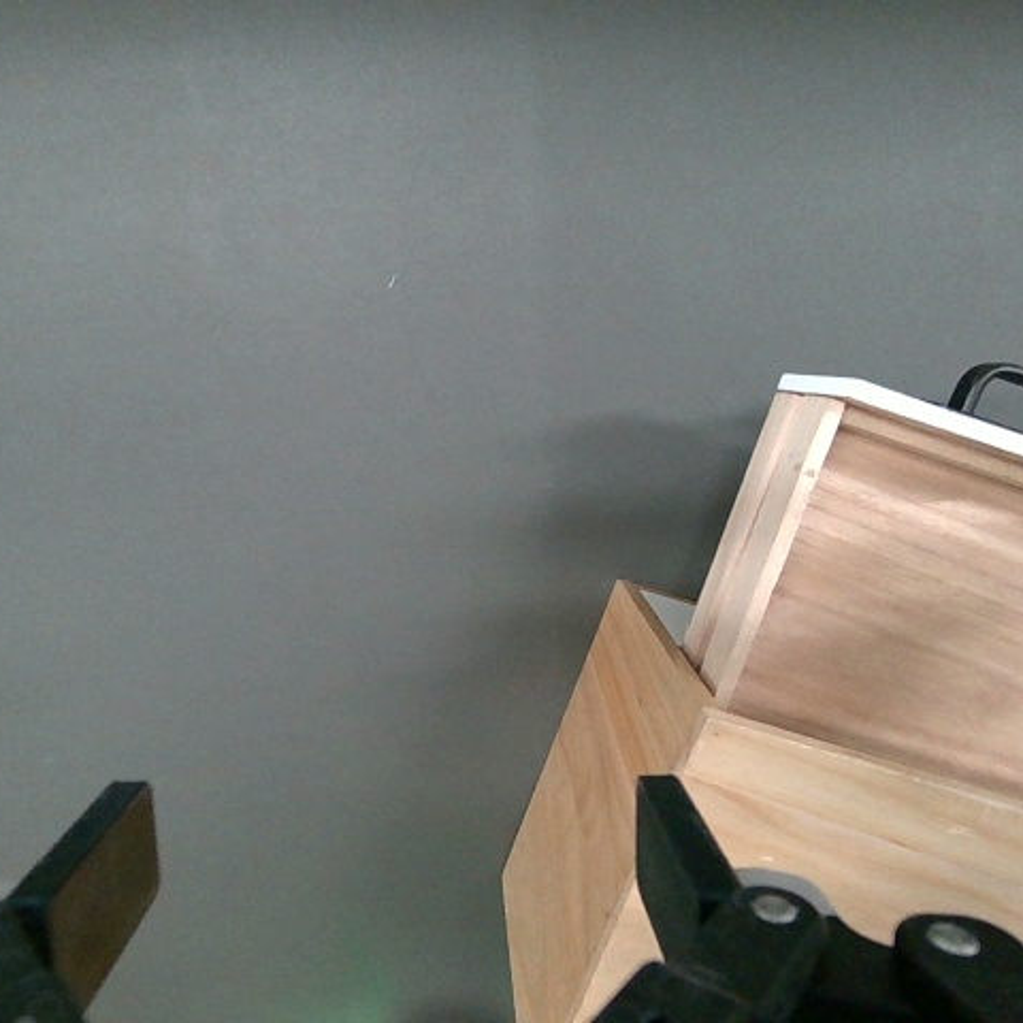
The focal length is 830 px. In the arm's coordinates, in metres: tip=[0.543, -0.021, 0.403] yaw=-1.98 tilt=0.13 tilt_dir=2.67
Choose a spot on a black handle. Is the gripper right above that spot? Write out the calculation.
Black handle: at (983, 374)
Going straight down, the gripper lands at: (441, 483)
Error right in the image: about 0.276 m
Error up in the image: about 0.076 m
Image right, in the arm's axes = (cos(yaw), sin(yaw)) = (cos(-1.98), sin(-1.98)) = (-0.398, -0.917)
Image up, in the arm's axes = (-sin(yaw), cos(yaw)) = (0.917, -0.398)
Move = error right * image right + error up * image up = 0.276 * (-0.398, -0.917) + 0.076 * (0.917, -0.398) = (-0.040, -0.283) m
New position = tip + move = (0.543, -0.021) + (-0.040, -0.283) = (0.503, -0.304) m
Length of the move = sqrt((-0.040)^2 + (-0.283)^2) = 0.286 m
Lined up (within 0.02 m)? 0.286 >= 0.02, so no
